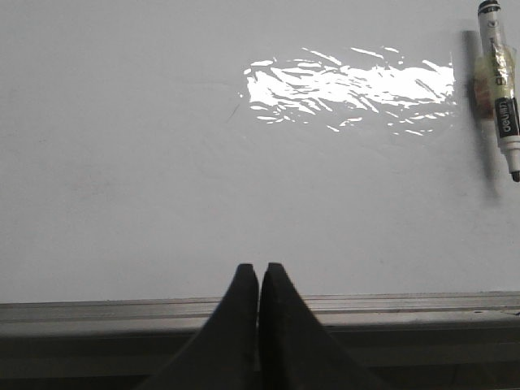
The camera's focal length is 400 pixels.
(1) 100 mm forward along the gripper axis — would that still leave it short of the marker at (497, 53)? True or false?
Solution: true
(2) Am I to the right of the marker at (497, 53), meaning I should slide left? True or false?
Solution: false
